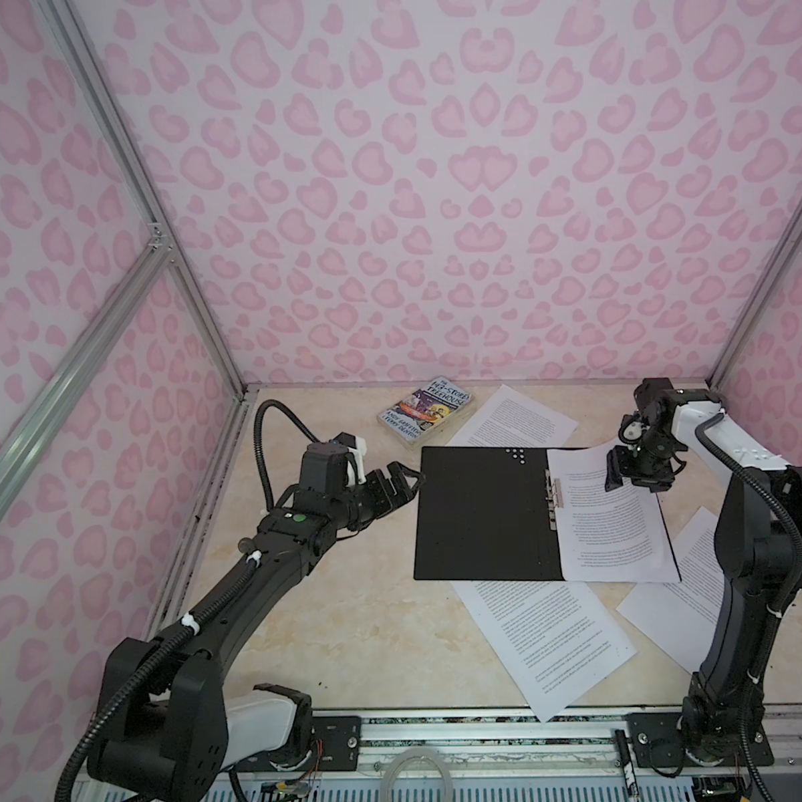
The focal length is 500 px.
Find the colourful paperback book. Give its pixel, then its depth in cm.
(428, 406), 115.9 cm
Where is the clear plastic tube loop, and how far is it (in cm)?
(449, 788), 71.2 cm
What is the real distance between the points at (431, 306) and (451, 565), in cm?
55.3
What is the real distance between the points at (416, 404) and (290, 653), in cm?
57.6
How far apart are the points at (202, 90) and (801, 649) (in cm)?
133.5
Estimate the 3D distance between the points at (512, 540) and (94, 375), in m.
0.742
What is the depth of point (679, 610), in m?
0.884
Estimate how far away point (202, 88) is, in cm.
78.9
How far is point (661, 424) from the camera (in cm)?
76.9
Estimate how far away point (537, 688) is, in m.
0.800
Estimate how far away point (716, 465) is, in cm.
63.8
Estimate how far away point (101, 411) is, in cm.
81.7
